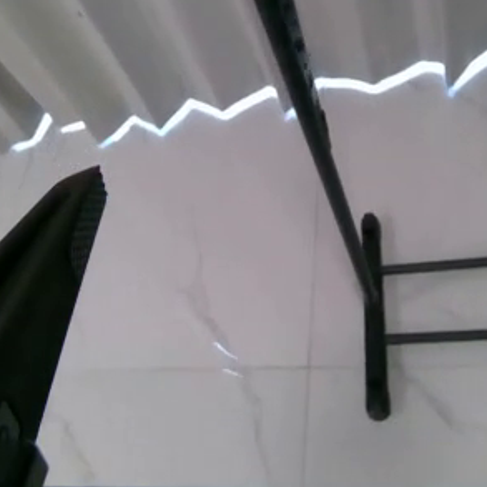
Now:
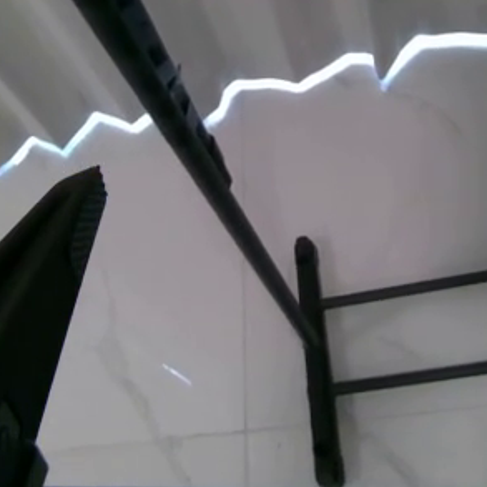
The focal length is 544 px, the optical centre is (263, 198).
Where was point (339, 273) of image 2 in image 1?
[398, 246]
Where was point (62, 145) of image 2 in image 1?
[160, 125]
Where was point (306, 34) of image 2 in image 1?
[385, 40]
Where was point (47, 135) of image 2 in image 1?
[149, 115]
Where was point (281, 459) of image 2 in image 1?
[338, 392]
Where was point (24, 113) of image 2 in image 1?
[131, 95]
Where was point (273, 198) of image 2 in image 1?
[344, 181]
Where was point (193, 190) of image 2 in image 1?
[274, 169]
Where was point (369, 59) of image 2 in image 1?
[441, 68]
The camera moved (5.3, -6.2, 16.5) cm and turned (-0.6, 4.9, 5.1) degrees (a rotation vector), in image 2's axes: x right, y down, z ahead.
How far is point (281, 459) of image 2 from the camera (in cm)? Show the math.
Match in image 1: (338, 392)
Lens distortion: small
Without the rotation = (338, 392) rotated by (0.6, -4.9, -5.1) degrees = (307, 379)
Disparity in y = 379 − 459 = -80 px
Pixels from centre = 379 − 198 = 181 px
Depth = (focal length × move down − pixels from centre × move ahead) ÷ disparity = (544 × (-6.2) − 181 × 16.5) ÷ (-80) = (-3372.8 − 2986.5) ÷ (-80) = -6359.3 ÷ (-80) = 79.5 cm
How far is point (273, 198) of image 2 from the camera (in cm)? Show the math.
Match in image 1: (344, 181)
Lens distortion: small
Without the rotation = (344, 181) rotated by (0.6, -4.9, -5.1) degrees = (295, 170)
Disparity in y = 170 − 198 = -28 px
Pixels from centre = 170 − 198 = -28 px
Depth = (focal length × move down − pixels from centre × move ahead) ÷ disparity = (544 × (-6.2) − (-28) × 16.5) ÷ (-28) = (-3372.8 − (-462)) ÷ (-28) = -2910.8 ÷ (-28) = 104.0 cm
